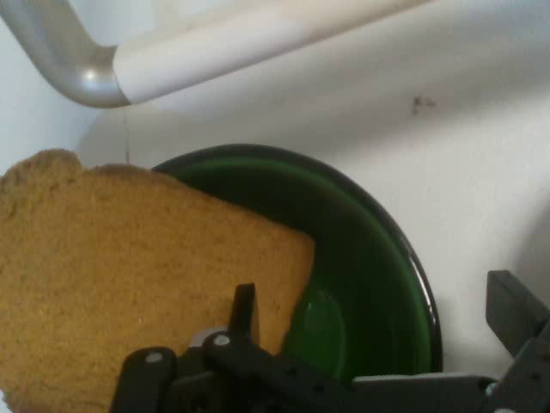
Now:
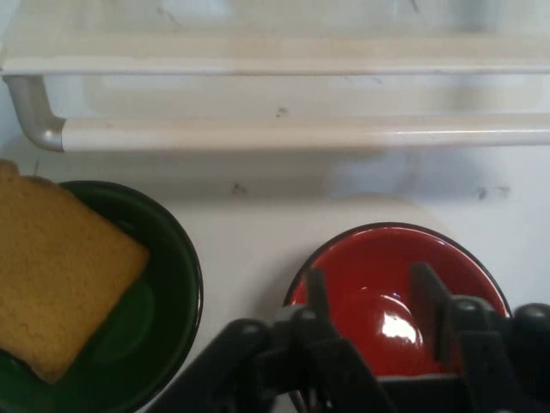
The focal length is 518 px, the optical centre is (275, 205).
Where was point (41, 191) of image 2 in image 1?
[125, 186]
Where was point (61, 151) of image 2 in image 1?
[124, 103]
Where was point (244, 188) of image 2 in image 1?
[431, 101]
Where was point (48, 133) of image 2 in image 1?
[90, 76]
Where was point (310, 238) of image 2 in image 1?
out of view
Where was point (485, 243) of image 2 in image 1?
out of view
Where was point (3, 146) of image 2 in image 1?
[79, 142]
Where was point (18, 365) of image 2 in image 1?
out of view
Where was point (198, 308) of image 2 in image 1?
[434, 320]
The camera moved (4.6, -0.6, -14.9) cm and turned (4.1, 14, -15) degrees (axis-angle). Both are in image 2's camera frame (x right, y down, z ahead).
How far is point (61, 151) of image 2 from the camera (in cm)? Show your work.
Match in image 1: (124, 103)
Lens distortion: small
Without the rotation = (124, 103) rotated by (-4.1, -14, 15) degrees = (9, 76)
Disparity in y = 76 - 151 = -75 px
Pixels from centre = 76 - 205 = -129 px
Depth = (focal length · move down - pixels from centre · move ahead) / disparity = (518 · (-0.6) - (-129) · (-14.9)) / (-75) = (-310.8 - 1922.1) / (-75) = -2232.9 / (-75) = 29.8 cm
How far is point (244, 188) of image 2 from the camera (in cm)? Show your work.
Match in image 1: (431, 101)
Lens distortion: small
Without the rotation = (431, 101) rotated by (-4.1, -14, 15) degrees = (316, 168)
Disparity in x = 316 - 244 = 72 px
Pixels from centre = 316 - 275 = 41 px
Depth = (focal length · move right - pixels from centre · move ahead) / disparity = (518 · 4.6 - 41 · (-14.9)) / 72 = (2382.8 - (-610.9)) / 72 = 2993.7 / 72 = 41.6 cm
